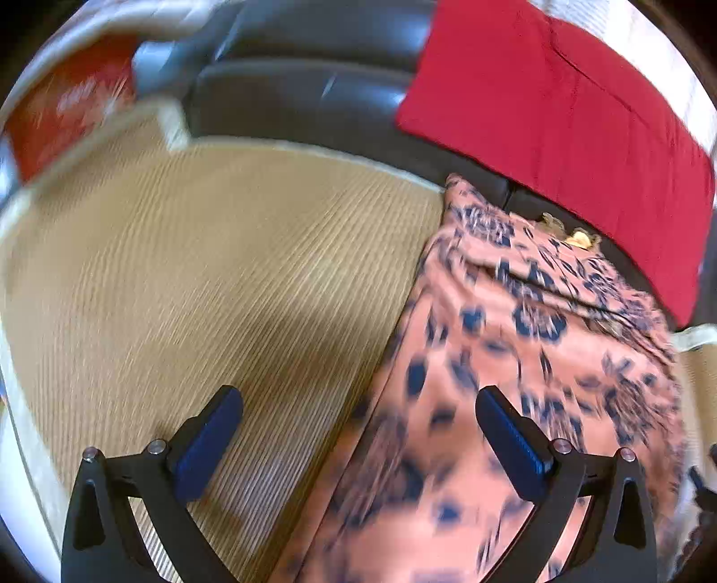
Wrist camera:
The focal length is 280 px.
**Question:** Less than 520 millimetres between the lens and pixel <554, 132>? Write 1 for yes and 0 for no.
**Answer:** 1

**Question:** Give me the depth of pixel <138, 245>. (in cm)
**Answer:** About 19.4 centimetres

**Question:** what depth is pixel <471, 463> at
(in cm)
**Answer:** About 13.1 centimetres

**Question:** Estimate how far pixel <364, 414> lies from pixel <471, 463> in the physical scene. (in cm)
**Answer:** About 7.1 centimetres

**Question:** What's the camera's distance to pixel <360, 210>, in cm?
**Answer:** About 26.0 centimetres

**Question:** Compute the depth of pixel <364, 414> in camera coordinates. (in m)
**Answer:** About 0.144 metres

